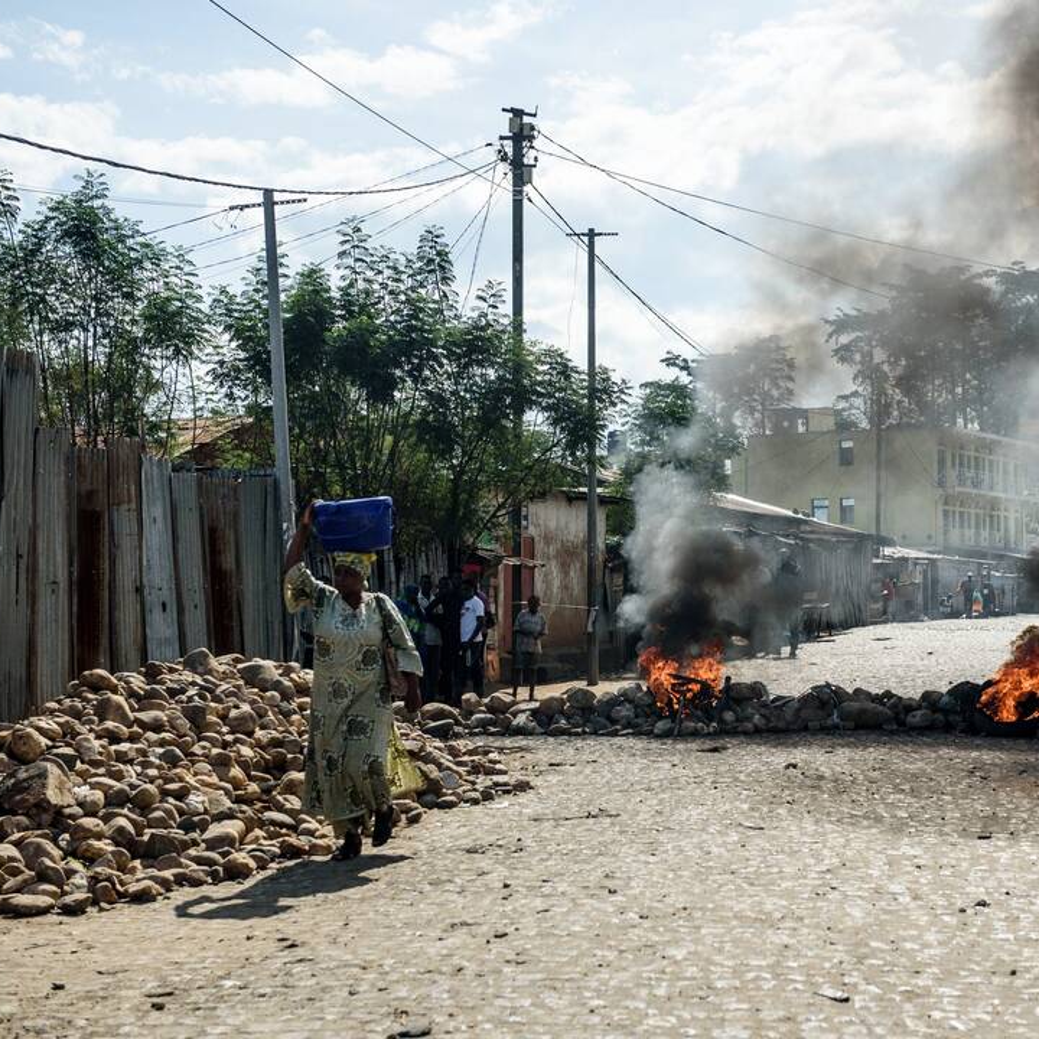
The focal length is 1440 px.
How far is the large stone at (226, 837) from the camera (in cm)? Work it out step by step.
Endpoints: (200, 838), (246, 832)
Physical size ≈ 26.8 cm
Apparent size = sqrt((246 - 200)^2 + (838 - 832)^2) = 46 px
Distance from the camera = focal length * physical size / apparent size = 1440 * 26.8 / 46 = 839.0 cm
